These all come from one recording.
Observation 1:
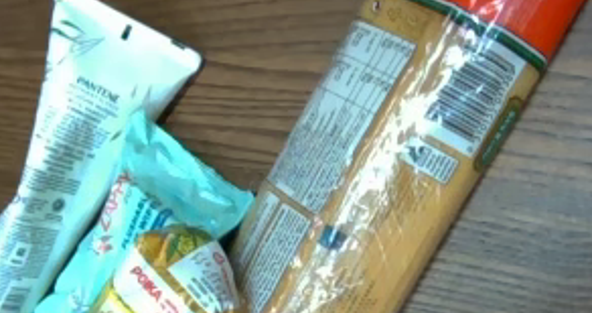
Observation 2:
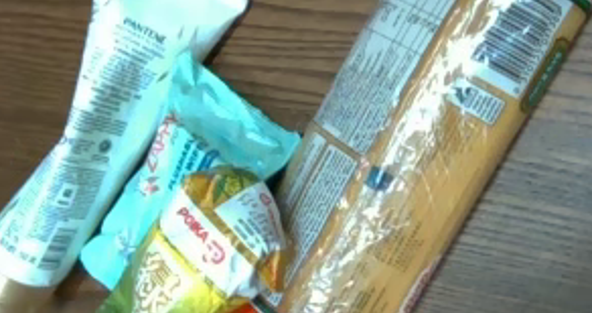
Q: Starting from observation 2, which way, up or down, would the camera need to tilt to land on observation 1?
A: up
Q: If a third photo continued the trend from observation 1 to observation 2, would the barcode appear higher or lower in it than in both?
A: higher
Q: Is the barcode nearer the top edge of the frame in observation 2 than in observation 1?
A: yes
